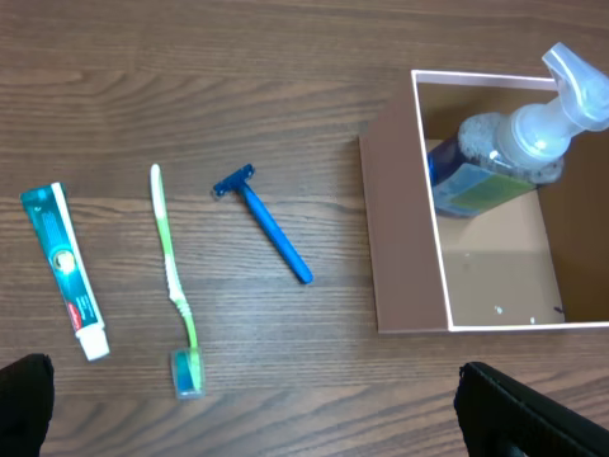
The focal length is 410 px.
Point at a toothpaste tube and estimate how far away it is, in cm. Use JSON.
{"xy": [43, 201], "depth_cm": 32.9}
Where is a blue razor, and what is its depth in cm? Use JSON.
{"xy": [232, 183], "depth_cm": 35.3}
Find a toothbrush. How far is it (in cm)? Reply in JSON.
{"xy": [156, 182], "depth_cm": 34.7}
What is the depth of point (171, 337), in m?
0.33
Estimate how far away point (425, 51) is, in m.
0.44
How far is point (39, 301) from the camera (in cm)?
31.7
